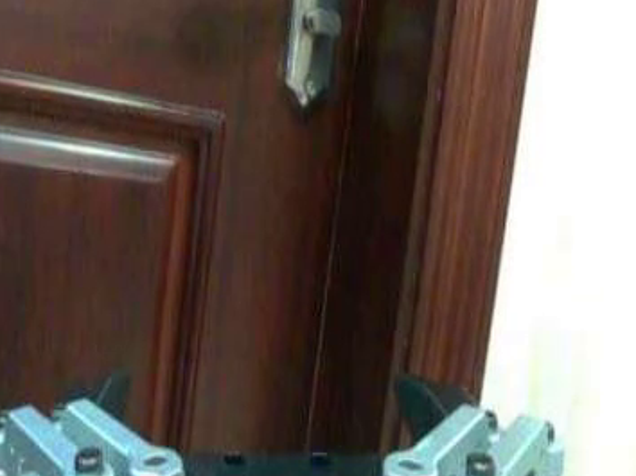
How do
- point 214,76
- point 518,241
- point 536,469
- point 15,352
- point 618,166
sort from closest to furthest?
point 536,469 < point 15,352 < point 214,76 < point 518,241 < point 618,166

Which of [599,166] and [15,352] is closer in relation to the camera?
[15,352]

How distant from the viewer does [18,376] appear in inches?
16.37

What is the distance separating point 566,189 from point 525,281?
0.232ft

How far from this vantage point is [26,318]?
412 millimetres

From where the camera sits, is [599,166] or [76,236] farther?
[599,166]

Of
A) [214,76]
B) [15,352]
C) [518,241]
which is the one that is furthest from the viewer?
[518,241]

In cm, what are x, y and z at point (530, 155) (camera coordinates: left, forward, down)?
(-17.1, 50.5, -5.2)

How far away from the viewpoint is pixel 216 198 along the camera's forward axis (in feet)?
1.55

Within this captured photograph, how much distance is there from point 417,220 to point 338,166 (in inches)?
3.75

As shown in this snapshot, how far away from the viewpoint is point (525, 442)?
15.7 centimetres

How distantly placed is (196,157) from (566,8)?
1.043 feet

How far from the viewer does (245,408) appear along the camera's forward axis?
516mm

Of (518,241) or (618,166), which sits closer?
(518,241)

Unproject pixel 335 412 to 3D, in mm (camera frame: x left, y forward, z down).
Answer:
(-12, 520, 112)

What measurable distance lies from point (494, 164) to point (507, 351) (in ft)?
0.44

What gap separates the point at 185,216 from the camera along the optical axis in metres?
0.47

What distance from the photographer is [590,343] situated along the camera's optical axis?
1.886 feet

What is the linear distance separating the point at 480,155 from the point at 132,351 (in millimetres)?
291

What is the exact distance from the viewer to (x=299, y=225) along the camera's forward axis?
1.687 ft

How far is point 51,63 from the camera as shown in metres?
0.39

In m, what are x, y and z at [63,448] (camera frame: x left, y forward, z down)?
(0.064, 0.141, 0.040)

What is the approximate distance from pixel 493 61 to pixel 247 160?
7.71 inches
